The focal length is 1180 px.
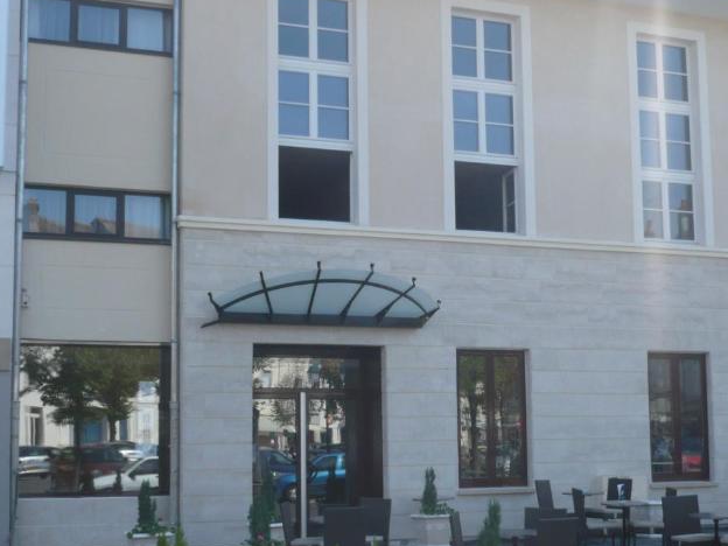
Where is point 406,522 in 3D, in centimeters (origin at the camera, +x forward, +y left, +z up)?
(1814, -66, -385)

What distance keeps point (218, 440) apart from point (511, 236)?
19.3 ft

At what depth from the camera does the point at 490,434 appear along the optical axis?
63.1 ft

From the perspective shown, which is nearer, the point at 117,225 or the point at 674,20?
the point at 117,225

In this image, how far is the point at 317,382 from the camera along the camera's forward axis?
18.4m

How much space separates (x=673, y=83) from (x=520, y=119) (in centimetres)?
348

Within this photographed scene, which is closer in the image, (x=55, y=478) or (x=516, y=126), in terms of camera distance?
(x=55, y=478)

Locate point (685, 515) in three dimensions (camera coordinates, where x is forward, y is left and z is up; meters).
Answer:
(14.76, -4.06, -3.06)

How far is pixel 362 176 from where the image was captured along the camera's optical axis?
1856cm

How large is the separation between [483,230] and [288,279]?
3927 mm

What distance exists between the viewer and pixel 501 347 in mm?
19143

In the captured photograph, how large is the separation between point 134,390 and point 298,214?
3.72 meters

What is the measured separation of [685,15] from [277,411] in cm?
1037

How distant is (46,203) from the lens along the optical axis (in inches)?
663

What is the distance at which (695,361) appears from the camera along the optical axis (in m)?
20.9

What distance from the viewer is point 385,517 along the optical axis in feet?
48.3

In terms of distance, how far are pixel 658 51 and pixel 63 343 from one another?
1175 cm

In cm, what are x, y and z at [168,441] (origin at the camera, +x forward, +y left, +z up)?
(1711, 284, -245)

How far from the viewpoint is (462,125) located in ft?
64.5

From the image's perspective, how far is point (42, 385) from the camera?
16518 millimetres

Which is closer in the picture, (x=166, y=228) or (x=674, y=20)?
(x=166, y=228)
